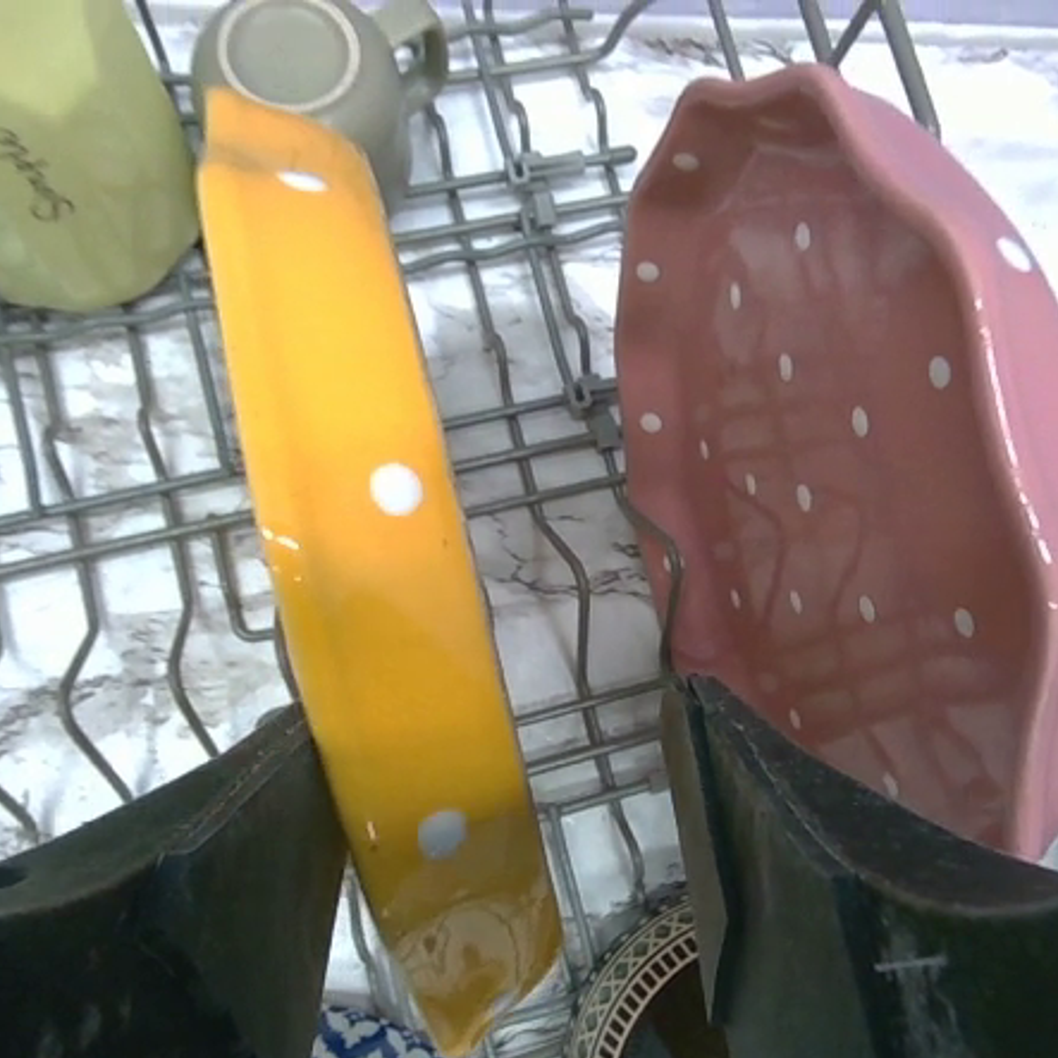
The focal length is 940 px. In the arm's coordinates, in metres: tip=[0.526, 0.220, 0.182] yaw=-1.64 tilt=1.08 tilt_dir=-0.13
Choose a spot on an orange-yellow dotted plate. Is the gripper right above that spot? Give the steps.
Orange-yellow dotted plate: at (364, 526)
Where the gripper would land: (522, 702)
Gap right in the picture ~ -0.022 m
Gap up in the picture ~ 0.019 m
Picture right, in the arm's axes = (cos(yaw), sin(yaw)) = (cos(-1.64), sin(-1.64)) = (-0.069, -0.998)
Picture up, in the arm's axes = (-sin(yaw), cos(yaw)) = (0.998, -0.069)
Move = gap right * picture right + gap up * picture up = -0.022 * (-0.069, -0.998) + 0.019 * (0.998, -0.069) = (0.020, 0.021) m
Target = tip + move = (0.526, 0.220) + (0.020, 0.021) = (0.546, 0.241) m
Length of the move = sqrt(0.020**2 + 0.021**2) = 0.029 m
Lined up (within 0.02 m)? 0.029 >= 0.02, so no
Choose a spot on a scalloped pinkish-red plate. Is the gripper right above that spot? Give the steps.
Scalloped pinkish-red plate: at (868, 452)
Where the gripper would land: (522, 702)
Gap right in the picture ~ 0.073 m
Gap up in the picture ~ 0.053 m
Picture right, in the arm's axes = (cos(yaw), sin(yaw)) = (cos(-1.64), sin(-1.64)) = (-0.069, -0.998)
Picture up, in the arm's axes = (-sin(yaw), cos(yaw)) = (0.998, -0.069)
Move = gap right * picture right + gap up * picture up = 0.073 * (-0.069, -0.998) + 0.053 * (0.998, -0.069) = (0.048, -0.077) m
Target = tip + move = (0.526, 0.220) + (0.048, -0.077) = (0.574, 0.143) m
Length of the move = sqrt(0.048**2 + (-0.077)**2) = 0.091 m
Lined up (within 0.02 m)? 0.091 >= 0.02, so no
